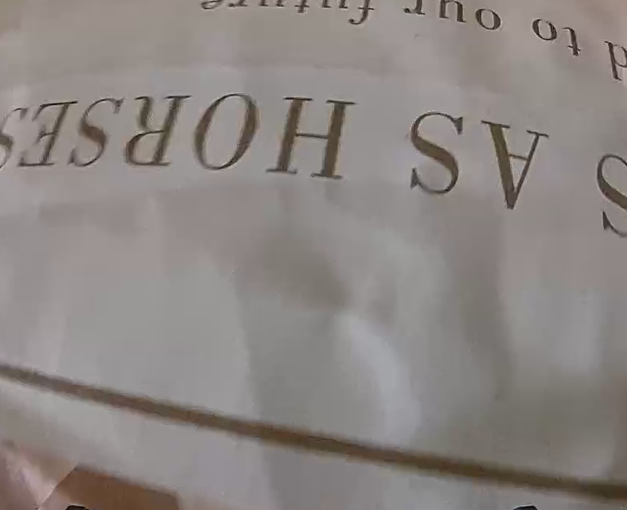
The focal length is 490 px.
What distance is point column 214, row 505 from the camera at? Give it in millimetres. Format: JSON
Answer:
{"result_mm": 115}
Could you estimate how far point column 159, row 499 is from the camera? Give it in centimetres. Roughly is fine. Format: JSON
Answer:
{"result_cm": 12}
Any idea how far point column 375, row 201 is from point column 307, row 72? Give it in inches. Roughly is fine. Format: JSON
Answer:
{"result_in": 2}
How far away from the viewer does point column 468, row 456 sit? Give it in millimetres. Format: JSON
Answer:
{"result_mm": 112}
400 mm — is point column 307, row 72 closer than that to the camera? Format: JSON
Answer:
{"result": true}
